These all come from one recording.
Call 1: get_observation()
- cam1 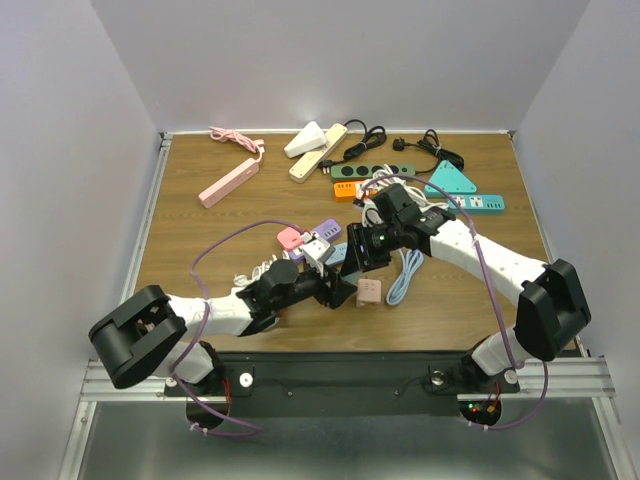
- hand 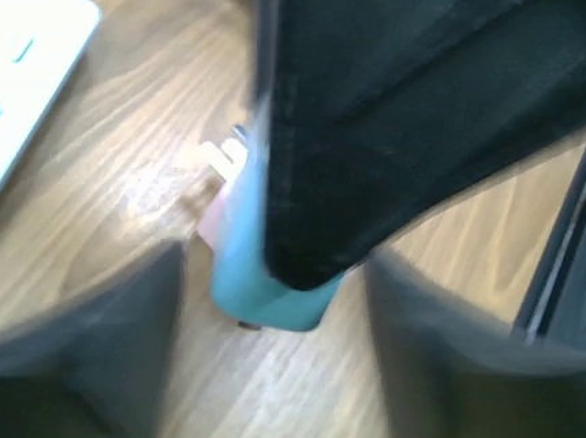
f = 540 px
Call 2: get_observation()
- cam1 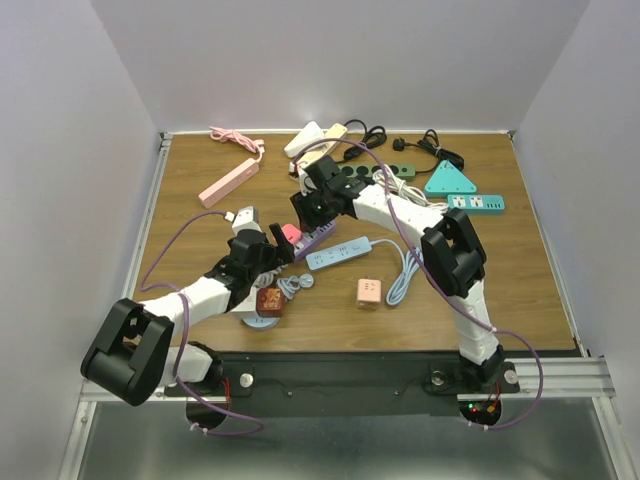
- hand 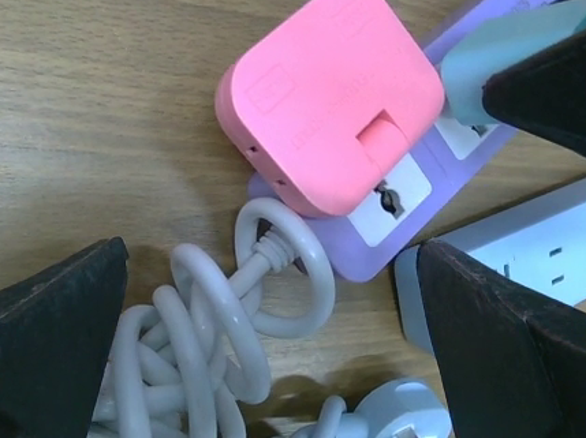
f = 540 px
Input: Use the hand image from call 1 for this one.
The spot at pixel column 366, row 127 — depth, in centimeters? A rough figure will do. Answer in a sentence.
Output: The spot at pixel column 366, row 127 appears at a camera distance of 8 centimeters.
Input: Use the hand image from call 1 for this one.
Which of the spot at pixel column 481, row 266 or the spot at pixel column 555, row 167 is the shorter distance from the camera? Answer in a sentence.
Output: Of the spot at pixel column 481, row 266 and the spot at pixel column 555, row 167, the one in front from the camera's view is the spot at pixel column 481, row 266.
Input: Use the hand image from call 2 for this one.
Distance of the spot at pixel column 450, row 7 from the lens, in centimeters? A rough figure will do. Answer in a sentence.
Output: The spot at pixel column 450, row 7 sits 23 centimeters from the camera.
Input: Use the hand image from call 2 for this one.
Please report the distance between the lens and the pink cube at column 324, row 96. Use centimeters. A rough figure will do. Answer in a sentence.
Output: The pink cube at column 324, row 96 sits 15 centimeters from the camera.
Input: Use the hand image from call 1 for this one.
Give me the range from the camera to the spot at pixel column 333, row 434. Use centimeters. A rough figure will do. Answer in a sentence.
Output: The spot at pixel column 333, row 434 has a depth from the camera of 24 centimeters.
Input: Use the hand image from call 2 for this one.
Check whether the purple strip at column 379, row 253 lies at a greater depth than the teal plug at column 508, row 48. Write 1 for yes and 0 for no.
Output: 1
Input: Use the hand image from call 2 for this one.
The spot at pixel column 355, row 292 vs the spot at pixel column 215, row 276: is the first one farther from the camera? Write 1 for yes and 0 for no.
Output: 1
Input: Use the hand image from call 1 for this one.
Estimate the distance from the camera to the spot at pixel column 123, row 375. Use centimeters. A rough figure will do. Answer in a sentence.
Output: Seen from the camera, the spot at pixel column 123, row 375 lies at a depth of 10 centimeters.
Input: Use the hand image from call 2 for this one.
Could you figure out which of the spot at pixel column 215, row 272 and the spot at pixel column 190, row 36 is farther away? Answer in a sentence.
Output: Looking at the spot at pixel column 215, row 272 and the spot at pixel column 190, row 36, the one further back is the spot at pixel column 190, row 36.
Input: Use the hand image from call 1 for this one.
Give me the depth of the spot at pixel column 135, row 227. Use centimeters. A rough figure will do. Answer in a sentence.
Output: Looking through the camera, the spot at pixel column 135, row 227 is about 23 centimeters away.
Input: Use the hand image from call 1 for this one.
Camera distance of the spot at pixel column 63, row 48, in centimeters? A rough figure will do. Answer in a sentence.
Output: The depth of the spot at pixel column 63, row 48 is 22 centimeters.
